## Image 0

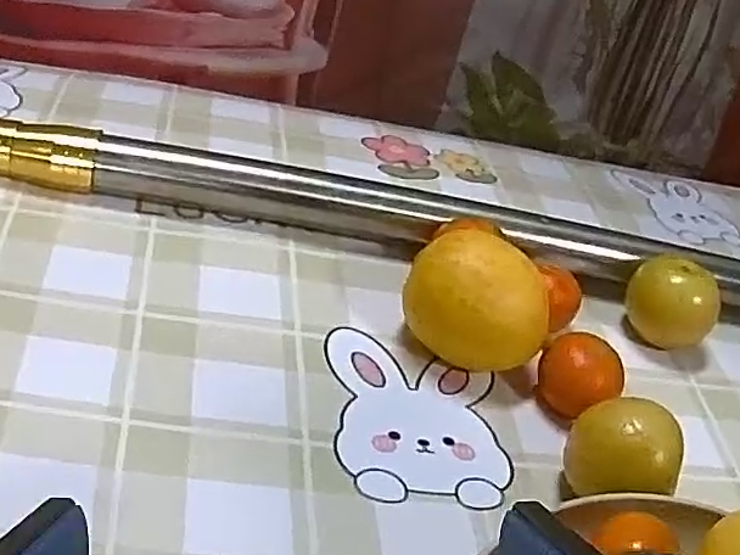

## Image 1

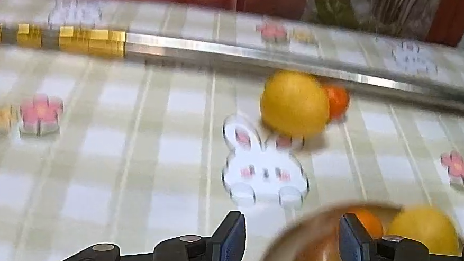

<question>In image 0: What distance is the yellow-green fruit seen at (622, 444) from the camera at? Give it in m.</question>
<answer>About 0.312 meters</answer>
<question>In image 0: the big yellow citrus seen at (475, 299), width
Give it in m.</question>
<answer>About 0.064 meters</answer>
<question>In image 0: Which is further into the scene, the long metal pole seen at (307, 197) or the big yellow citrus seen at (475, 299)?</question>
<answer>The long metal pole</answer>
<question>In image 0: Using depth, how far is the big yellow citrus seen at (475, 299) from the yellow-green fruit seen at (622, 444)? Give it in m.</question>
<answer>About 0.084 meters</answer>
